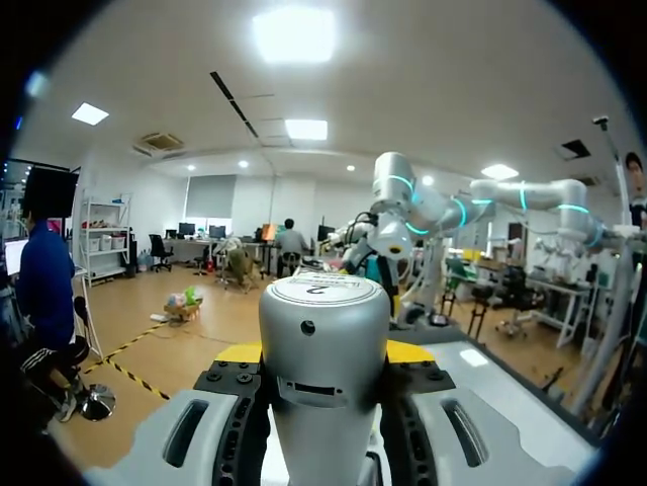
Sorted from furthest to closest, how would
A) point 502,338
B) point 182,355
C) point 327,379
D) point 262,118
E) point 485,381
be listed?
point 262,118, point 502,338, point 182,355, point 485,381, point 327,379

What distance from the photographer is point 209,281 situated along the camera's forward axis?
367.7 cm

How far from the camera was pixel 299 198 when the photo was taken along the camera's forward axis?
4792 mm

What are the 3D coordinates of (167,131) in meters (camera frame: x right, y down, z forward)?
(-2.616, -1.938, 2.314)

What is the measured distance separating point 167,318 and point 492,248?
548.8 centimetres

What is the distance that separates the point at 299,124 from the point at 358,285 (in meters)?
3.172

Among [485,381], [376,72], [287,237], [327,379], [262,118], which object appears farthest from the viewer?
[287,237]

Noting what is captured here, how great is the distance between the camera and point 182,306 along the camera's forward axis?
1897 mm

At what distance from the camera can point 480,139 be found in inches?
87.23

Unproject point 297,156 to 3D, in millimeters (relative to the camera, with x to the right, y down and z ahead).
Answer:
(-599, -1816, 3821)

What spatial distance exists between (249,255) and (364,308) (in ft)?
12.128

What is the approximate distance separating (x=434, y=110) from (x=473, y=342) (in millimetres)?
2550

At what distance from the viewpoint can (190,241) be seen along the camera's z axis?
432.5 cm

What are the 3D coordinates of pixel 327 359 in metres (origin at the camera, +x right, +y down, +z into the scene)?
(-0.001, 0.037, 0.066)

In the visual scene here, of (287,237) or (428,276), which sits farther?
(287,237)

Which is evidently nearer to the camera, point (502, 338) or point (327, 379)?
point (327, 379)

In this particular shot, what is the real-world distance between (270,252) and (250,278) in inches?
43.08

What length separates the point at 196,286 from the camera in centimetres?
326.9

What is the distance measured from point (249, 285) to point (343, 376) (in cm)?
391.0

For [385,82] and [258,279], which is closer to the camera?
[385,82]

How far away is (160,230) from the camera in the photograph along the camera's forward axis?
13.206 feet

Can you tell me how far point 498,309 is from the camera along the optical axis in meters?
2.939

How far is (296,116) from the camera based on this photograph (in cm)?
249.6
